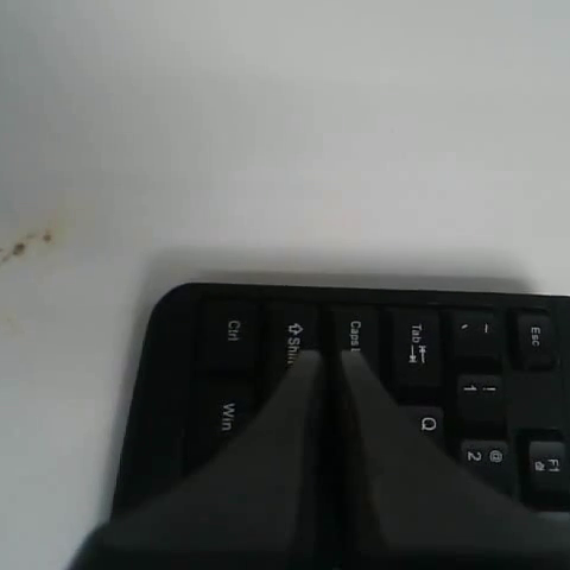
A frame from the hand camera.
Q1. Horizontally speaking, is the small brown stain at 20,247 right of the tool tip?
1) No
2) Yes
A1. 1)

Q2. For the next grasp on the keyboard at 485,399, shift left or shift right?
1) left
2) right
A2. 2)

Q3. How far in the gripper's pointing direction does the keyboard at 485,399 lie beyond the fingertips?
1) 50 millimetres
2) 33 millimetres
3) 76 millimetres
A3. 1)

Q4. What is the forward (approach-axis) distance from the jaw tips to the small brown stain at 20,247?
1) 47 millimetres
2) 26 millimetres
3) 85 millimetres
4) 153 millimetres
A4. 3)

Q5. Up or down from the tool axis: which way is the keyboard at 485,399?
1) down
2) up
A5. 1)

